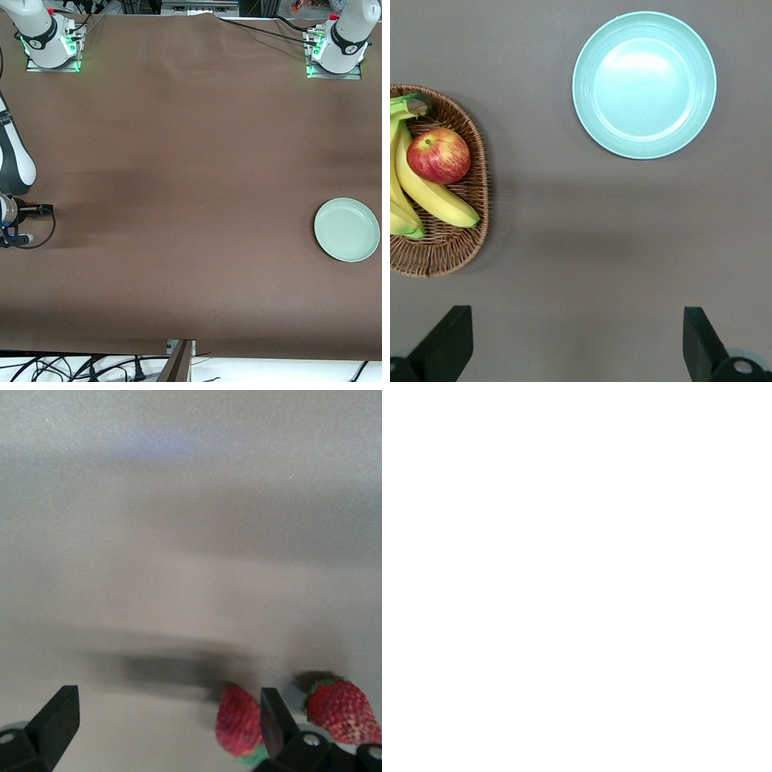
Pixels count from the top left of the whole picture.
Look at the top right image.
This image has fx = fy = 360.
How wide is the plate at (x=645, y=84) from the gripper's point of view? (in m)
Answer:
Approx. 0.198 meters.
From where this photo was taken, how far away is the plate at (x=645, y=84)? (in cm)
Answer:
Approx. 50.5 centimeters.
